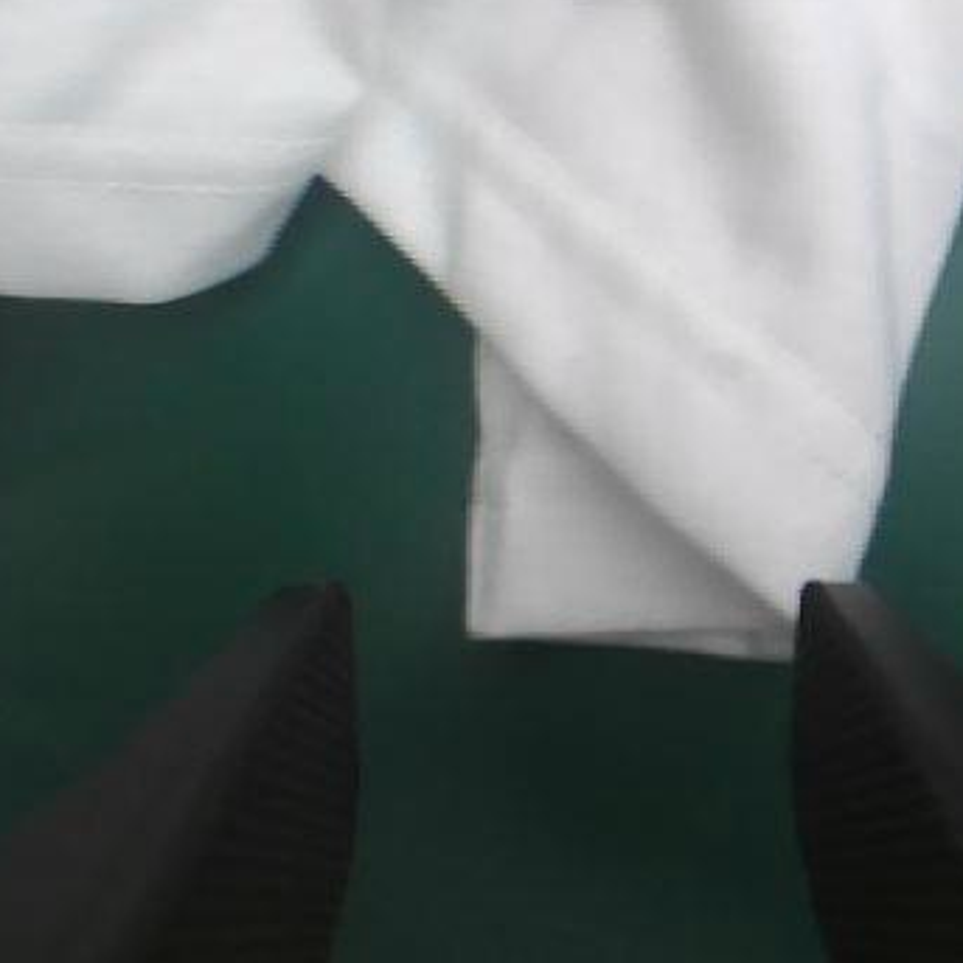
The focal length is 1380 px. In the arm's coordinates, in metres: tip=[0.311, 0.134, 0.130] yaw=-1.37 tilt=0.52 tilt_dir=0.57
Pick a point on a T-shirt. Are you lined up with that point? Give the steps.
T-shirt: at (610, 526)
Spot straight below the gripper: (631, 635)
Gap right in the picture ≈ -0.003 m
Gap up in the picture ≈ 0.013 m
Picture right, in the arm's axes = (cos(yaw), sin(yaw)) = (cos(-1.37), sin(-1.37)) = (0.199, -0.980)
Picture up, in the arm's axes = (-sin(yaw), cos(yaw)) = (0.980, 0.199)
Move = gap right · picture right + gap up · picture up = -0.003 · (0.199, -0.980) + 0.013 · (0.980, 0.199) = (0.012, 0.006) m
New position = tip + move = (0.311, 0.134) + (0.012, 0.006) = (0.323, 0.140) m
Distance to move = √(0.012² + 0.006²) = 0.013 m
Lined up (within 0.02 m)? 0.013 < 0.02, so yes
